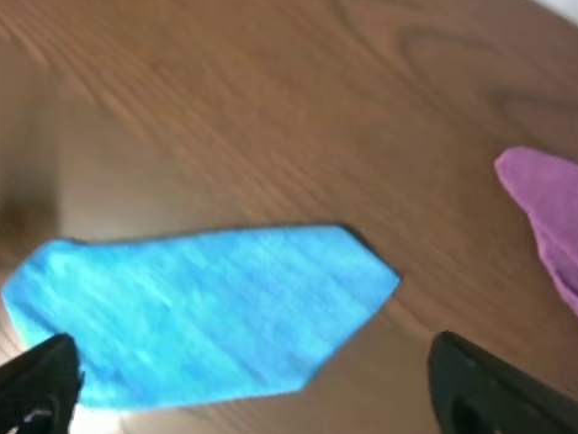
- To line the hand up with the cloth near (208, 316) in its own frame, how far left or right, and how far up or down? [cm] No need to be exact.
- 4 centimeters left, then 19 centimeters down.
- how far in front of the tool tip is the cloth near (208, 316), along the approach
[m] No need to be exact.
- Around 0.25 meters.
